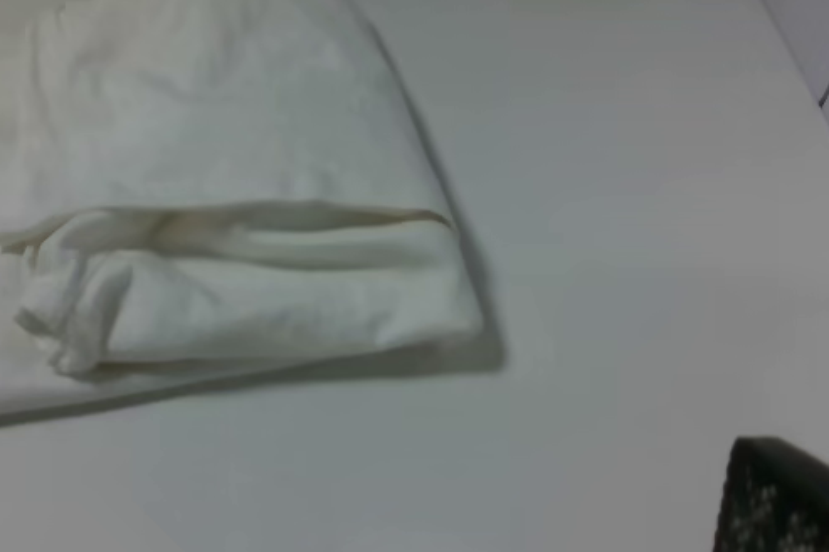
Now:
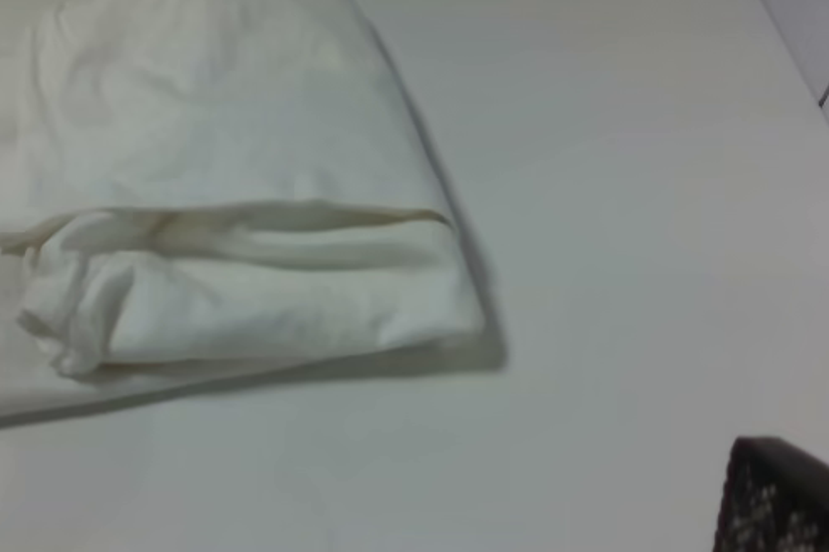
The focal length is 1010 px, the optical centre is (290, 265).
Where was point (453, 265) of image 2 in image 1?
[451, 265]
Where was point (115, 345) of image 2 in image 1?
[113, 344]
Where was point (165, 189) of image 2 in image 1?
[164, 188]
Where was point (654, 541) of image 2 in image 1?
[655, 541]
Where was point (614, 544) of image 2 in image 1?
[614, 545]
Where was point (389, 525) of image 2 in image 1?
[387, 526]
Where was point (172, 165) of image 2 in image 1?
[171, 165]
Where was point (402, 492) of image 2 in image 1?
[401, 492]
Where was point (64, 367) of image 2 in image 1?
[62, 366]
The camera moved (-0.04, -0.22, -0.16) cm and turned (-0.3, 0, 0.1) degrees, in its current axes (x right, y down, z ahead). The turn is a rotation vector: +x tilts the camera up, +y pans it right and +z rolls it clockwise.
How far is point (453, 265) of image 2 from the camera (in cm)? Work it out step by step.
Same point in image 1: (451, 265)
Lens distortion: small
Corrected for the turn = (451, 265) rotated by (0.3, 0, -0.1) degrees = (451, 259)
Shift in y = 259 − 265 = -6 px, too small to triangulate
Depth by eye ≈ 46.0 cm
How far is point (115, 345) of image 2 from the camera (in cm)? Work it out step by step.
Same point in image 1: (113, 344)
Lens distortion: small
Corrected for the turn = (113, 344) rotated by (0.3, 0, -0.1) degrees = (113, 339)
Shift in y = 339 − 345 = -6 px, too small to triangulate
Depth by eye ≈ 42.7 cm
